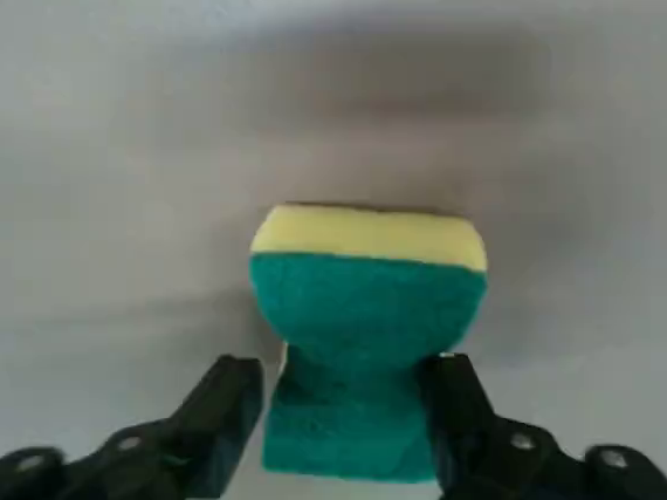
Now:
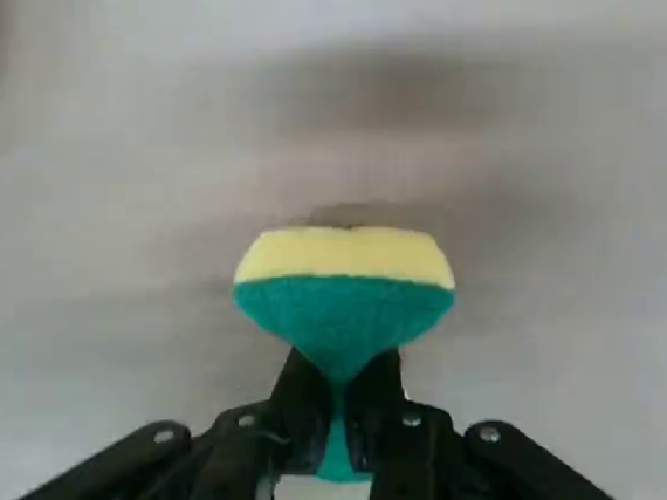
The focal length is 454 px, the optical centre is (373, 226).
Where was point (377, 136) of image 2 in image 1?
[302, 64]
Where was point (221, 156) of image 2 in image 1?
[106, 103]
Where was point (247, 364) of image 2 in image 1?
[182, 367]
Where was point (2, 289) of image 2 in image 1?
out of view
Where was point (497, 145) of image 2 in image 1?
[463, 69]
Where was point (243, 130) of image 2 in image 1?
[128, 66]
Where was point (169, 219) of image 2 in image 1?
[56, 191]
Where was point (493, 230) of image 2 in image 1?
[466, 185]
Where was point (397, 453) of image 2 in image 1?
on the gripper
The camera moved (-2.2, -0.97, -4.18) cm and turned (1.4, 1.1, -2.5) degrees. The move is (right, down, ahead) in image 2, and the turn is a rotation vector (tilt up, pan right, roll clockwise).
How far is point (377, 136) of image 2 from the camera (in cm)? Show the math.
In image 1: (302, 64)
Lens distortion: small
With the camera's turn undone = (302, 64) rotated by (-1.4, -1.1, 2.5) degrees = (301, 73)
Parallax in x = 301 - 377 = -76 px
Pixels from centre = 301 - 373 = -72 px
Depth = (focal length · move right - pixels from centre · move ahead) / parallax = (454 · (-2.2) - (-72) · (-4.18)) / (-76) = (-998.8 - 300.96) / (-76) = -1299.76 / (-76) = 17.1 cm
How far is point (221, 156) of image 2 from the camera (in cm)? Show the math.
In image 1: (106, 103)
Lens distortion: small
With the camera's turn undone = (106, 103) rotated by (-1.4, -1.1, 2.5) degrees = (101, 102)
Parallax in x = 101 - 221 = -120 px
Pixels from centre = 101 - 373 = -272 px
Depth = (focal length · move right - pixels from centre · move ahead) / parallax = (454 · (-2.2) - (-272) · (-4.18)) / (-120) = (-998.8 - 1136.96) / (-120) = -2135.76 / (-120) = 17.8 cm
